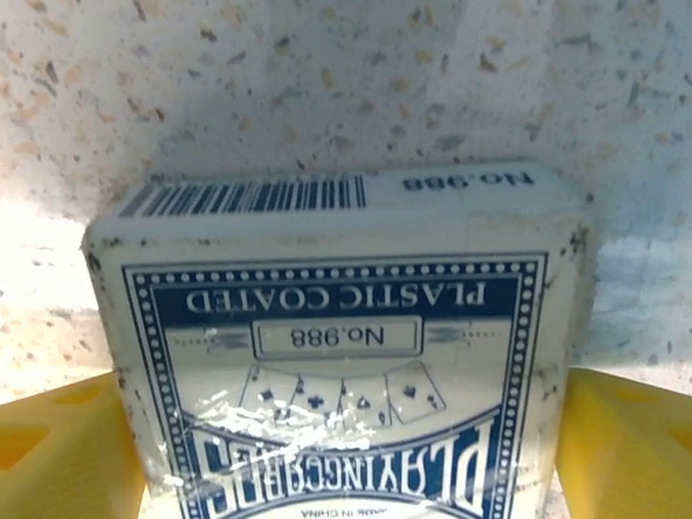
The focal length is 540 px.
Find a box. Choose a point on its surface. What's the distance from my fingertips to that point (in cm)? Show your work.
Where the fingertips would meet: pixel (351, 395), depth: about 9.3 cm
Box: pixel (339, 344), depth: about 7.1 cm
Forward = object depth - fingertip depth = 7.1 - 9.3 = -2.2 cm
Right of the fingertips: about -0.2 cm
Down from the fingertips: about -1.5 cm
Total distance = sqrt(forward^2 + right^2 + down^2) = sqrt((-2.2)^2 + (-0.2)^2 + (-1.5)^2) = 2.7 cm
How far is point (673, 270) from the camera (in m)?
0.09
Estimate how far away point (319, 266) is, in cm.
6.7
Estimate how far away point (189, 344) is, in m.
0.07
